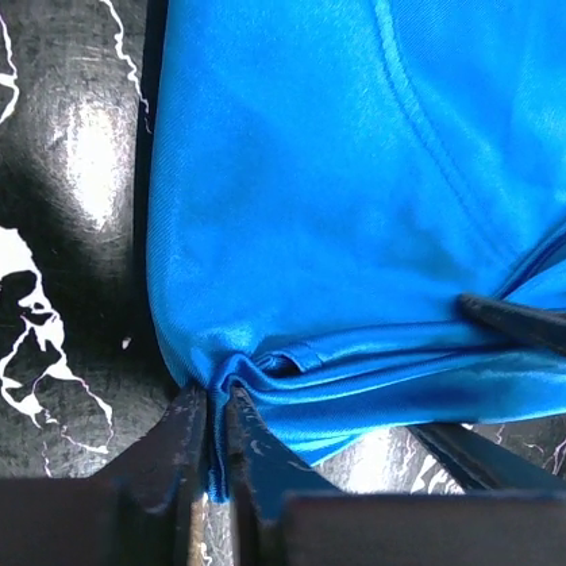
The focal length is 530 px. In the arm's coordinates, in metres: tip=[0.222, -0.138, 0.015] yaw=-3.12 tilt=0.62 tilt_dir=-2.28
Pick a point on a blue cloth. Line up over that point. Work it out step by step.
Blue cloth: pixel (366, 162)
Going straight down, the gripper lands at: (219, 397)
Offset right in the picture ≈ 0.046 m
Offset up in the picture ≈ 0.061 m
Picture right, in the arm's axes = (cos(yaw), sin(yaw)) = (cos(-3.12), sin(-3.12)) = (-1.000, -0.022)
Picture up, in the arm's axes = (-sin(yaw), cos(yaw)) = (0.022, -1.000)
Move = offset right × picture right + offset up × picture up = 0.046 × (-1.000, -0.022) + 0.061 × (0.022, -1.000) = (-0.045, -0.062) m
New position = tip + move = (0.222, -0.138) + (-0.045, -0.062) = (0.177, -0.200) m
Length of the move = √((-0.045)² + (-0.062)²) = 0.077 m
Lined up to begin with (within 0.02 m)? 0.077 ≥ 0.02, so no
